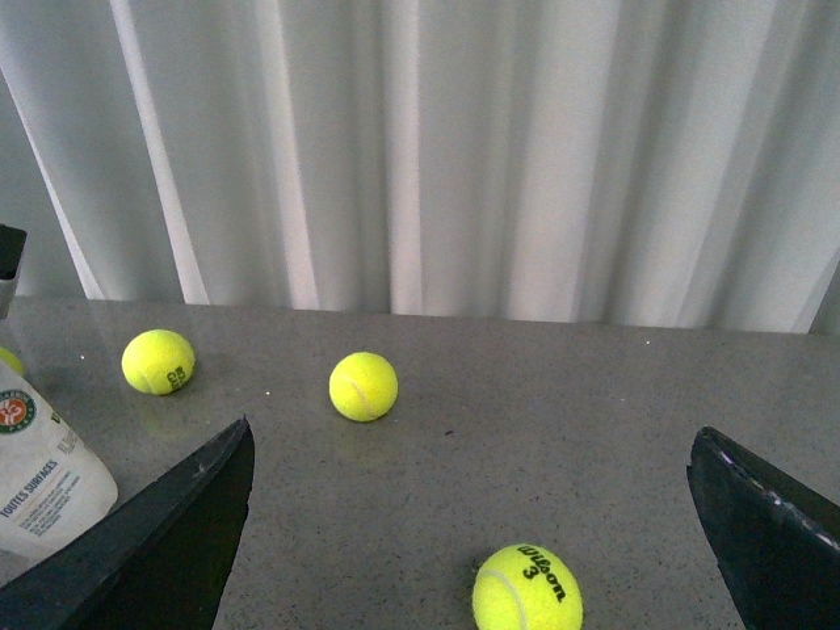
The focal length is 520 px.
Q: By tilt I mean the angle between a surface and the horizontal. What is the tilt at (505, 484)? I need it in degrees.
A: 0 degrees.
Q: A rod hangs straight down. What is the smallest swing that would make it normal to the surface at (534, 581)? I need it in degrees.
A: 11 degrees.
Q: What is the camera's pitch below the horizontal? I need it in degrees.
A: 29 degrees.
